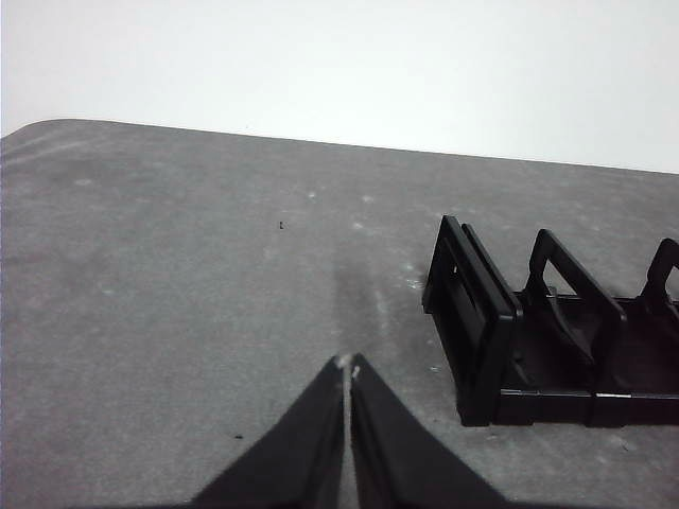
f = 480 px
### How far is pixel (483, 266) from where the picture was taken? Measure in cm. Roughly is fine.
28

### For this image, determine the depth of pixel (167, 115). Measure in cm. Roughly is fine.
70

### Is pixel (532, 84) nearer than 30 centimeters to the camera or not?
no

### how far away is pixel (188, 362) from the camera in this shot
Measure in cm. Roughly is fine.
30

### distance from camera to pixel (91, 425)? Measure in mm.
253

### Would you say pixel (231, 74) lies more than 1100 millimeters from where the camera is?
no

